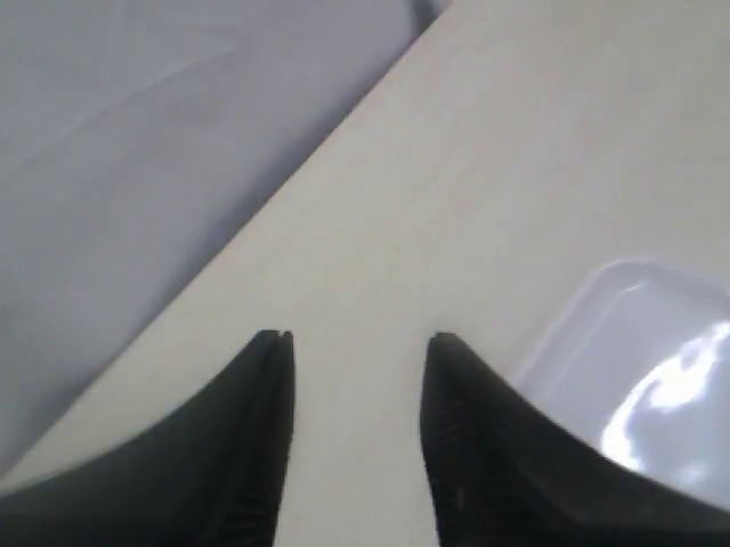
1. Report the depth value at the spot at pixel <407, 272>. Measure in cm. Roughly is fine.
around 42 centimeters
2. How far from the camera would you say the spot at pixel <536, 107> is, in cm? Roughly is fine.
around 48 centimeters
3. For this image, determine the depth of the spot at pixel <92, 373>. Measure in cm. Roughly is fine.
around 47 centimeters
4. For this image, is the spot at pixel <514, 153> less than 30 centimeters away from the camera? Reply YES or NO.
NO
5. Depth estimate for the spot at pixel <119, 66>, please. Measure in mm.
around 413 millimeters
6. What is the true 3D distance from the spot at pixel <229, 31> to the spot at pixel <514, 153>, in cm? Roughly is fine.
around 26 centimeters
